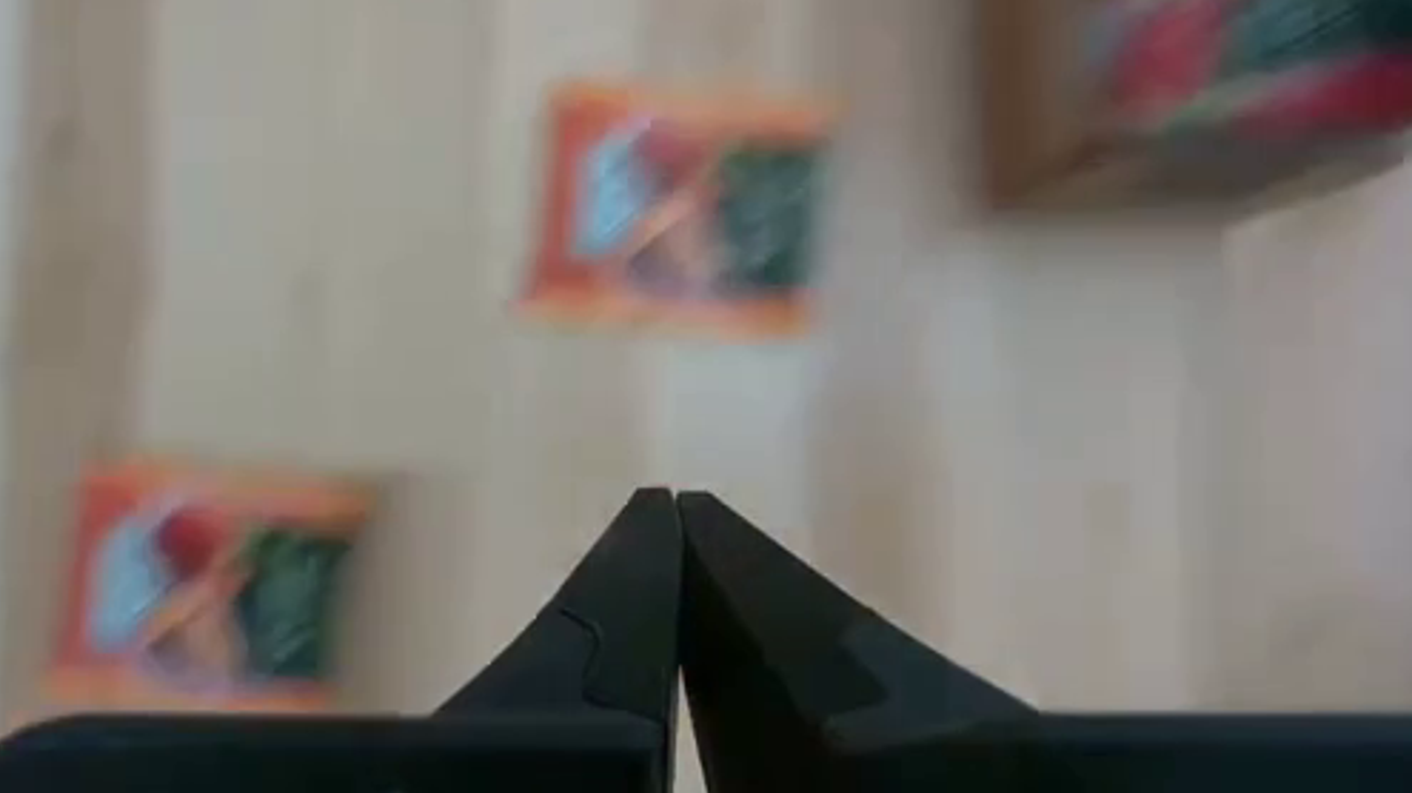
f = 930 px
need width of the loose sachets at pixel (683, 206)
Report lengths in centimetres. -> 7.6 cm
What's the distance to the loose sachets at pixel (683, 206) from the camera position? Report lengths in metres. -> 0.255 m
